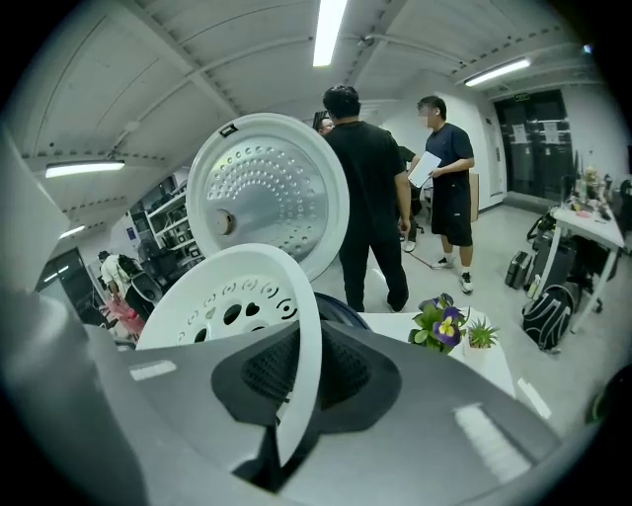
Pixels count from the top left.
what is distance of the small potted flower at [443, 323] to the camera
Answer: 0.158 m
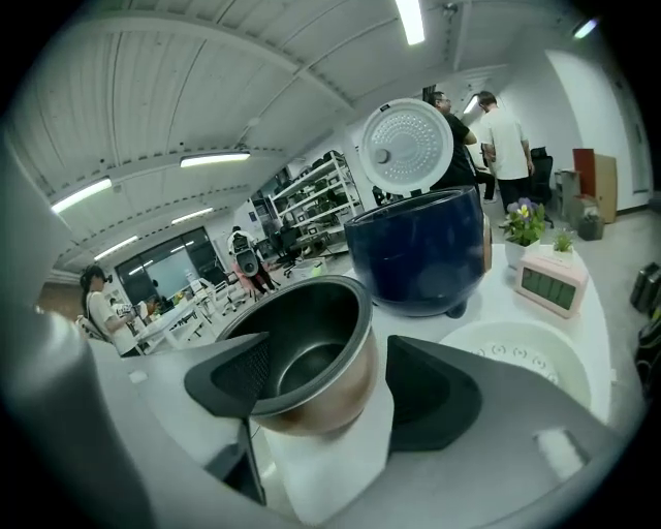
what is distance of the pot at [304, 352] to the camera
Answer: 0.292 m
